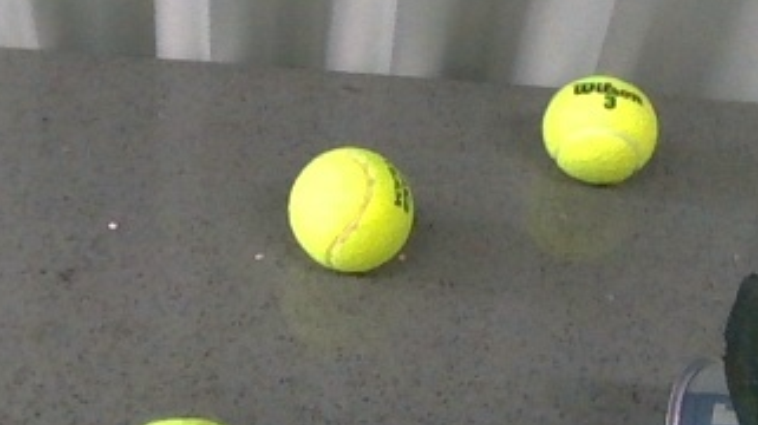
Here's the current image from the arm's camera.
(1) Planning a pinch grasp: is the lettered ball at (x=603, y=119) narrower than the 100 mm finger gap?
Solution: Yes
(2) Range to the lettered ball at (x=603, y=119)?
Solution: In camera coordinates, the lettered ball at (x=603, y=119) has a depth of 571 mm.
